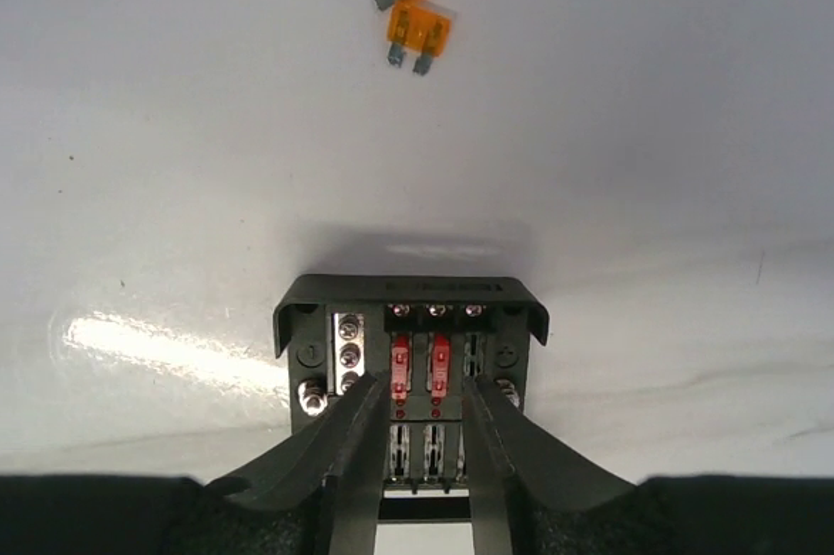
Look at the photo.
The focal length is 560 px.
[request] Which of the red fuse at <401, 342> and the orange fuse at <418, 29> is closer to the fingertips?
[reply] red fuse
